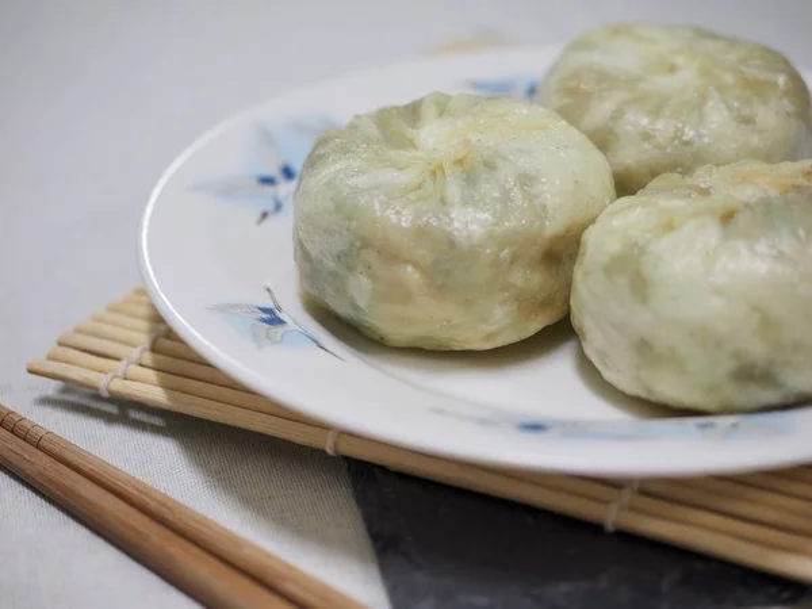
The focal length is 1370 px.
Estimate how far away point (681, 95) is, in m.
0.339
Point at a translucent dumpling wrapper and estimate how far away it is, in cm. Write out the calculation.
Pixel: (448, 221)
Opposite edges: (297, 248), (613, 188)
Apparent size = √((613 − 297)² + (248 − 188)²) = 322 px
Physical size ≈ 7.3 cm
Depth = focal length × physical size ÷ apparent size = 1370 × 7.3 ÷ 322 = 31.1 cm
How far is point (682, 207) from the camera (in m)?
0.296
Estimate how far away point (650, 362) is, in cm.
28.9
